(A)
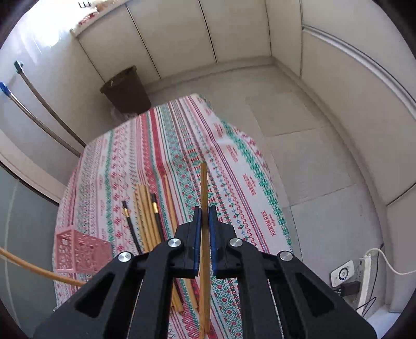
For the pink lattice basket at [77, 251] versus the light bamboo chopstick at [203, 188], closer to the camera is the light bamboo chopstick.
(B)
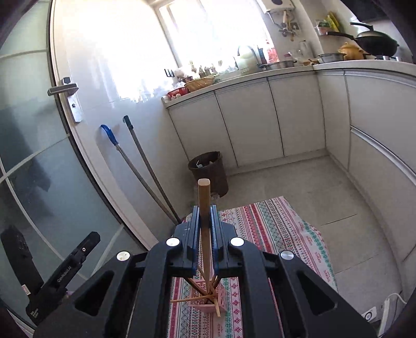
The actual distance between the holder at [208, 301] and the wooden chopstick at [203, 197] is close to 39.1cm.
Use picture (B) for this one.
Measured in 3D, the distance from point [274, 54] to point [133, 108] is 144.3cm.
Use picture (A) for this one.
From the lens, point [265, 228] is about 21.1cm away.
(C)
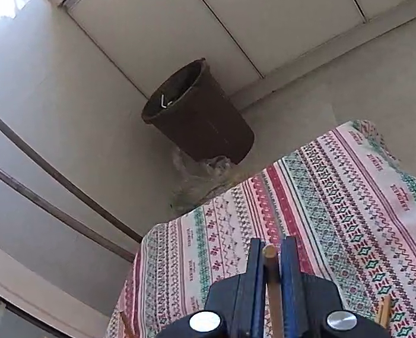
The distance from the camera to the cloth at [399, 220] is 36.3cm.
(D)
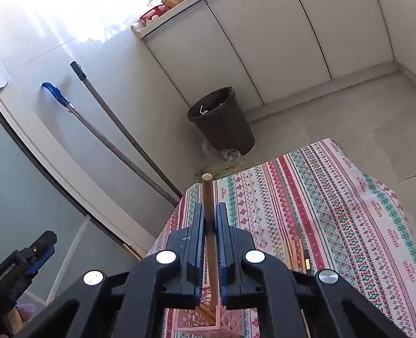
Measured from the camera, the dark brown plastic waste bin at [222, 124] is 103.8cm away.
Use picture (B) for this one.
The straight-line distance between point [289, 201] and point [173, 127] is 101.9cm.
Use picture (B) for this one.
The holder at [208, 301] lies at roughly 31.8cm from the camera.
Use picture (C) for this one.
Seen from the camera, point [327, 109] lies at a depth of 102.9cm.
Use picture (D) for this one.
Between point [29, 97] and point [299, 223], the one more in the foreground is point [299, 223].
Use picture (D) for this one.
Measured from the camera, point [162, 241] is 60.5cm away.
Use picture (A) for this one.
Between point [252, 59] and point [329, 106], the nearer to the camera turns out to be point [329, 106].
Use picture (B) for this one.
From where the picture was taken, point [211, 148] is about 129.1cm away.
